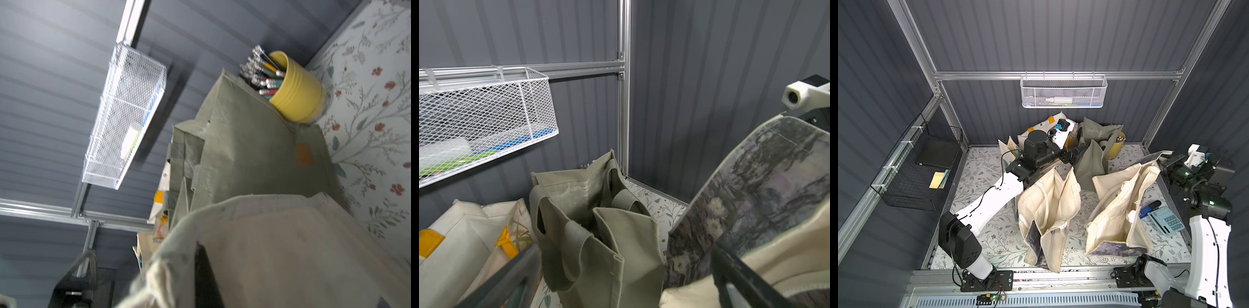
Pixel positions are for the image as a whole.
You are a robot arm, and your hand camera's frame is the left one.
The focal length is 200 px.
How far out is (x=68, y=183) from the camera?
757 mm

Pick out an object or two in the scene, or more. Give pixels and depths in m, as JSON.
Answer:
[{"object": "yellow cup", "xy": [296, 93], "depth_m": 0.408}, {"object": "orange tag", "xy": [305, 154], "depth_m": 0.389}]

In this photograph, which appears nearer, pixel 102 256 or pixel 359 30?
pixel 359 30

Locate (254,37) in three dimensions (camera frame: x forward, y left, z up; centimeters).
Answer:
(48.4, -12.1, 27.2)

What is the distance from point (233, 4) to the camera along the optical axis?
16.74 inches

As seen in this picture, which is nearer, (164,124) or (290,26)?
(290,26)

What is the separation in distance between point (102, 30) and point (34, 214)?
2.687ft

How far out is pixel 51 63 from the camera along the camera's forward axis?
0.443m

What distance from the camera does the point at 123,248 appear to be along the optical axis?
3.205 feet

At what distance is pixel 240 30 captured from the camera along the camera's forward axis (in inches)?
18.35

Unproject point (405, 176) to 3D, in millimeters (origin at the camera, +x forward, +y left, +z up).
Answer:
(332, -315, -33)

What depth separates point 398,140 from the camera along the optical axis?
0.347 meters

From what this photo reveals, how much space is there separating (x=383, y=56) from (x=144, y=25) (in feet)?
1.623

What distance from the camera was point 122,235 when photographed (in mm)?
1009

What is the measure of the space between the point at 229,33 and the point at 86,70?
36.7 cm

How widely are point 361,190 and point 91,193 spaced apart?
90.0cm

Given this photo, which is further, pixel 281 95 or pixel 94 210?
pixel 94 210

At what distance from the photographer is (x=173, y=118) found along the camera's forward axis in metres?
0.621
